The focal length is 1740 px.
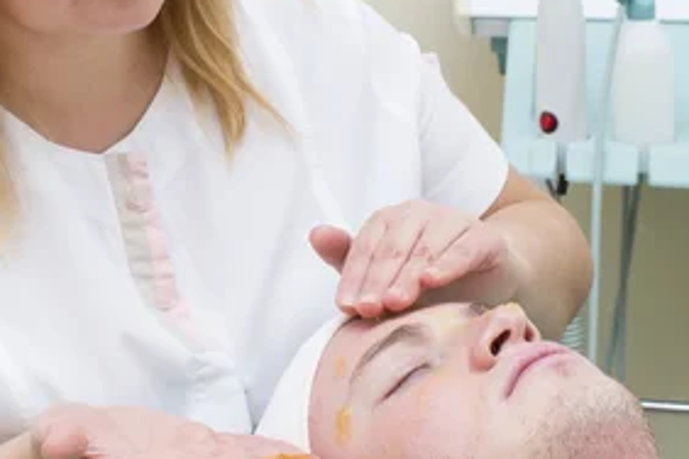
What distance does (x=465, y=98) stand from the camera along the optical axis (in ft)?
8.82

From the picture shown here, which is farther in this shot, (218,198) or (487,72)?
(487,72)

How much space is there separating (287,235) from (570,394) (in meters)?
0.35

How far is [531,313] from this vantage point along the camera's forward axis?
163 centimetres

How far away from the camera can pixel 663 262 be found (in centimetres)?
274

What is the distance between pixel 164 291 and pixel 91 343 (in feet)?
0.29

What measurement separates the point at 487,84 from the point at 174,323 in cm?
123

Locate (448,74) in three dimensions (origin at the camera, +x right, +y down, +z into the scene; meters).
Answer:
(0.16, -0.24, 2.68)

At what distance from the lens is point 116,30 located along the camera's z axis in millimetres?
1431

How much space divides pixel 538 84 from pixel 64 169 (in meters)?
0.72

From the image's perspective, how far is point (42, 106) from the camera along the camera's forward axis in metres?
1.53

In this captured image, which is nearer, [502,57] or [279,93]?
[279,93]

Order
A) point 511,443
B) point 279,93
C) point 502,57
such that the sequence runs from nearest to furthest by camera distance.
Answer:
point 511,443, point 279,93, point 502,57

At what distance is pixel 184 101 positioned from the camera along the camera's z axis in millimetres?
1613

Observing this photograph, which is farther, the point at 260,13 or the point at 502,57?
the point at 502,57

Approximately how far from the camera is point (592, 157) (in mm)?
2002

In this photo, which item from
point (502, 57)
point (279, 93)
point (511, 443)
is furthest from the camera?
point (502, 57)

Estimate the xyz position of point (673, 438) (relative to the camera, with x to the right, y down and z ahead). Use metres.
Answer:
(0.53, 0.33, 2.85)

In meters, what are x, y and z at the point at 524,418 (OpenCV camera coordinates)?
(0.14, 0.15, 1.36)

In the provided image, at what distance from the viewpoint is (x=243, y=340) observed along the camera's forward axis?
1571 millimetres

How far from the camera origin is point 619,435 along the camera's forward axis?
138cm

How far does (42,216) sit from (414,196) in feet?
1.28

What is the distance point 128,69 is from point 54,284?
0.23 m
